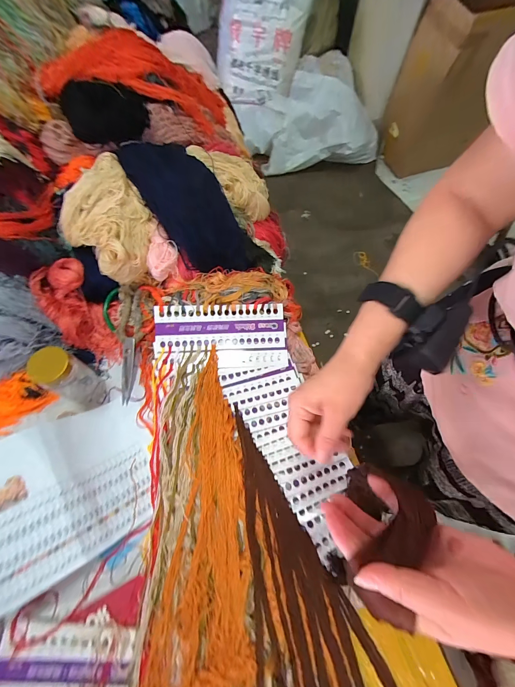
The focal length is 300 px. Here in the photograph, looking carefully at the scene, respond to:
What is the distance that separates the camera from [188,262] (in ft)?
1.773

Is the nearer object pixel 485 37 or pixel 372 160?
pixel 485 37

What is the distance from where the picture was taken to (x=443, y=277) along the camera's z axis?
0.292 metres

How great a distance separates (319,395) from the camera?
0.887ft

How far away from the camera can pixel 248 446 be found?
19.41 inches

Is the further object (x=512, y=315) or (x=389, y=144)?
(x=389, y=144)

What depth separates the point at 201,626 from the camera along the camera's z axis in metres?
0.398

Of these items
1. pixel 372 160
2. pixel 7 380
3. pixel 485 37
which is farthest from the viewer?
pixel 372 160

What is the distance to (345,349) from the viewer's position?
0.286 metres

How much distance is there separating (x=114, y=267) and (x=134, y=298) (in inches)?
3.22

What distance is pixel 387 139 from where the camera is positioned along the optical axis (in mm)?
1570

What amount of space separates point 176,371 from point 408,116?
180.3 cm

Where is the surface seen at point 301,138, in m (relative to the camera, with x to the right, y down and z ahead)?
(0.209, -0.980, 1.419)

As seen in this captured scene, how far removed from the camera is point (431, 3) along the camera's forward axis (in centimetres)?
124.8

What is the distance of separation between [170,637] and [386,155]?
2065mm

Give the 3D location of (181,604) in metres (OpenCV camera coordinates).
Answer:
(-0.104, 0.357, 0.406)

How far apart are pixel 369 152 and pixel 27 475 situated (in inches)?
73.39

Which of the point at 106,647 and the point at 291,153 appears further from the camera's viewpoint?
the point at 291,153

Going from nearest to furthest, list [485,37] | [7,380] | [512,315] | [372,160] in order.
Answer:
1. [512,315]
2. [7,380]
3. [485,37]
4. [372,160]

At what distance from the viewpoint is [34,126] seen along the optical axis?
55.8cm

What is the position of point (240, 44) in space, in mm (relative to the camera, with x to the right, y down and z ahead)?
(-68, -1214, 1208)

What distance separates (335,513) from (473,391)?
204 mm

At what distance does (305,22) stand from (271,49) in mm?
223
